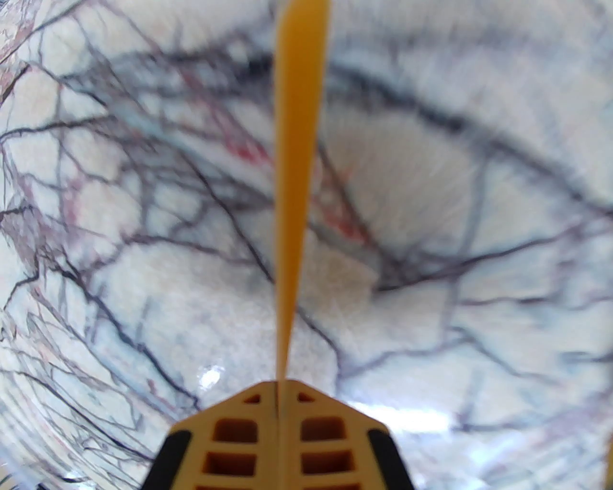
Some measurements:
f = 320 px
Prompt: Point 259,321 is how far from the camera (millimeters)?
Response: ~131 mm

Prompt: What depth does the camera see point 463,299 at (millimeters)?
Response: ~111 mm

Prompt: How far away from the viewer does point 196,352 sit (millimeters)?
Response: ~140 mm

Prompt: As seen in the photo, which lies farther from the camera: point 132,164 or point 8,248?
Response: Point 8,248

Prompt: Please estimate how far point 8,248 lies from point 463,299. (in millimeters)
Response: ~291 mm

Prompt: Point 330,335 is how far from the camera (millimeters)?
Response: ~125 mm

Prompt: Need depth of point 439,181 from the camera. (in millimeters)
Response: ~111 mm

Prompt: How far is point 132,164 to point 330,335 (millimeters)?
Response: ~120 mm

